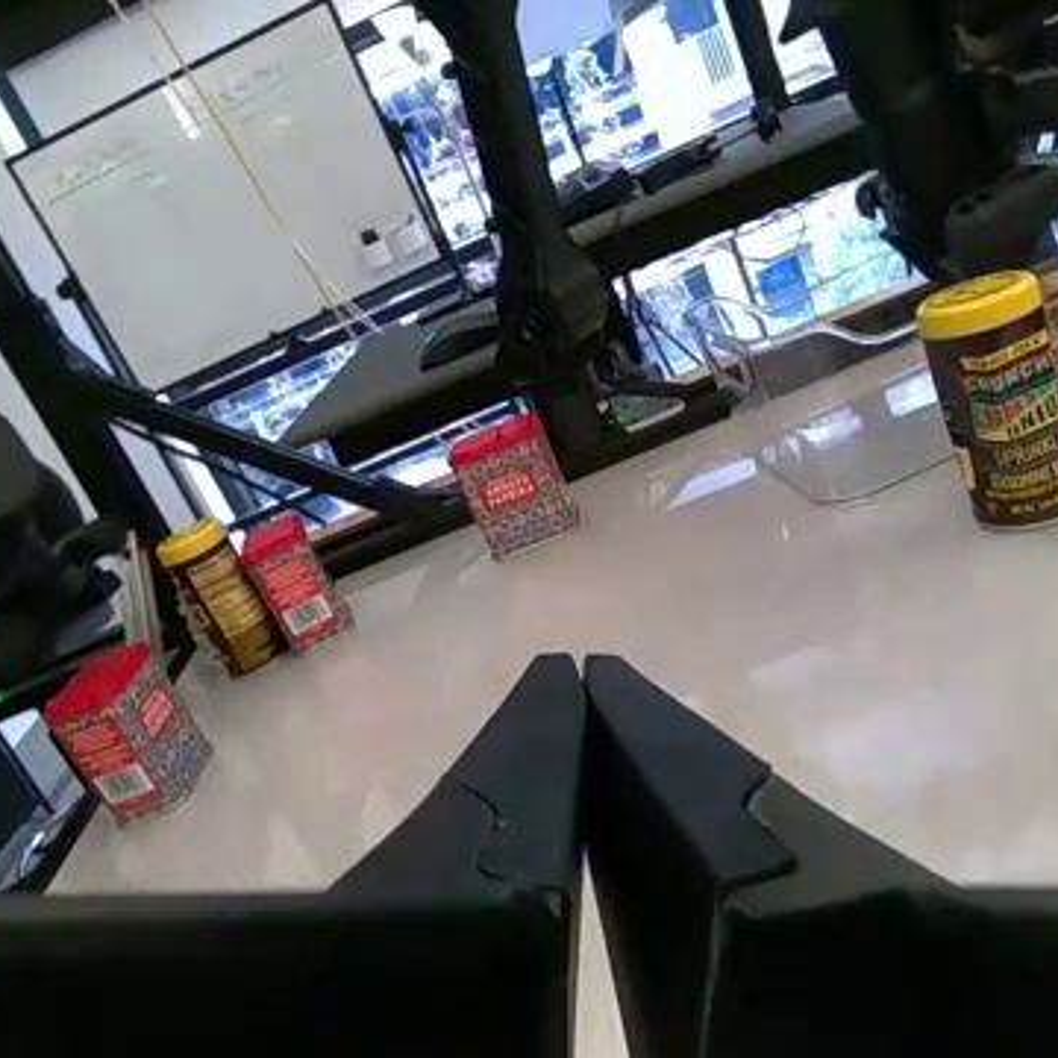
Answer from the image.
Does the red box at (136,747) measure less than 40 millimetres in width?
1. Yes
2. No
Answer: 2.
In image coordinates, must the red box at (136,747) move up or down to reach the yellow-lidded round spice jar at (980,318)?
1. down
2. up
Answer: 2.
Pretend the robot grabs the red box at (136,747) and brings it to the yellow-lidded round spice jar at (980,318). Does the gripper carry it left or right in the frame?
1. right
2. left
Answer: 1.
